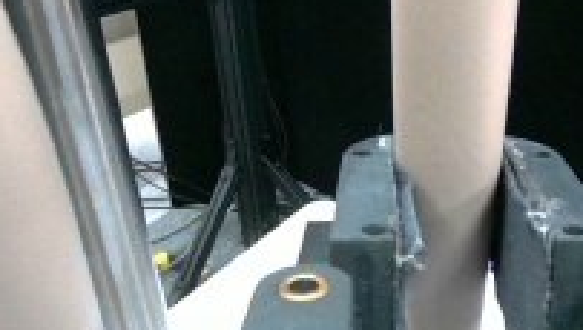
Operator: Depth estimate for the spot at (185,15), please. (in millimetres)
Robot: 1512
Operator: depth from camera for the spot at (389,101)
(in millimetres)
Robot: 1432
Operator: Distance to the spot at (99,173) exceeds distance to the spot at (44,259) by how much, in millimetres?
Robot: 49
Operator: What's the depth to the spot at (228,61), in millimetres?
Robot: 1541
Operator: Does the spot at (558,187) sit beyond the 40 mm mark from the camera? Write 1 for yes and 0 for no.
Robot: 1
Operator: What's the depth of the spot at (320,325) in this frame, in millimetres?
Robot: 65
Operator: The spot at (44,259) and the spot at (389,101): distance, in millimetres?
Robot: 1384
